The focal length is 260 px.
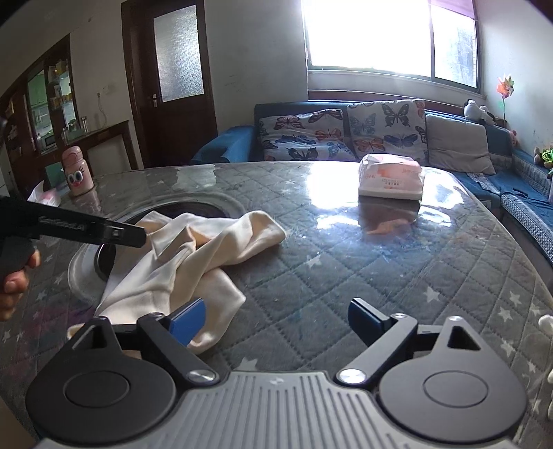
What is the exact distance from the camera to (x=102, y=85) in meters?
1.77

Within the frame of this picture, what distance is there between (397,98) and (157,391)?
2580 mm

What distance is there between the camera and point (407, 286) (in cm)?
25.4

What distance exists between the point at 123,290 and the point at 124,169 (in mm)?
2593

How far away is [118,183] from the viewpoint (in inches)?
24.91

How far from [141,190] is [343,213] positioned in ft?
1.55

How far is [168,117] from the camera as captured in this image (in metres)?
2.14

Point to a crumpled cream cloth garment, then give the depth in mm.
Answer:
[180, 256], 238 mm

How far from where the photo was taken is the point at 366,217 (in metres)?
0.38

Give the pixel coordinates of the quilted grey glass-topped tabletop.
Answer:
[346, 269]

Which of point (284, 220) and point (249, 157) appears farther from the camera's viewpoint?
point (249, 157)

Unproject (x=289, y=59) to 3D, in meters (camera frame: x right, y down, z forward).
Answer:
(0.100, -1.389, 1.635)

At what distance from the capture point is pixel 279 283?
0.910 ft

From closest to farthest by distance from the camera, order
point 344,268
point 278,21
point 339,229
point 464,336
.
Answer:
point 464,336 < point 344,268 < point 339,229 < point 278,21

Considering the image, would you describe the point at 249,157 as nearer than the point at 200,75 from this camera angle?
Yes

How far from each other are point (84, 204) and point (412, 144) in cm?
190.5

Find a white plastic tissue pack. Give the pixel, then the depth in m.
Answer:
(391, 181), 0.410 m

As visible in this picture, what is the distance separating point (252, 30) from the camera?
1.50 meters

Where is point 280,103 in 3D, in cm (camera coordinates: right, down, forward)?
(2.7, -103.2, 175.2)

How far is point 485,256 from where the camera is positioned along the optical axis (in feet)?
0.90
